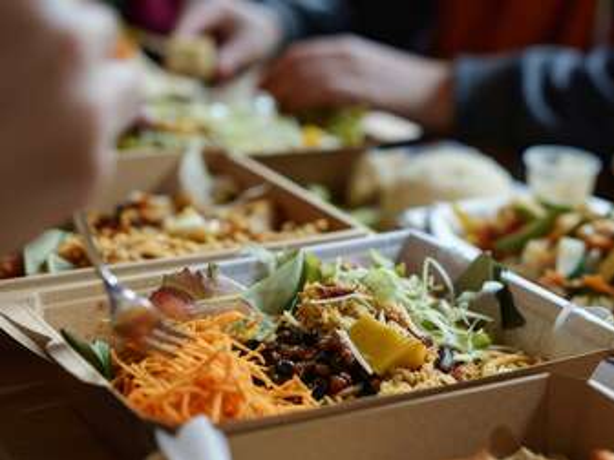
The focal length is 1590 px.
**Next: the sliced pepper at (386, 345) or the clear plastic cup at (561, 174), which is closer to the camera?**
sliced pepper

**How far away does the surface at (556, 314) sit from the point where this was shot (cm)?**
75.7

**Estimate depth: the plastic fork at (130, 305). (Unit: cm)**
68.7

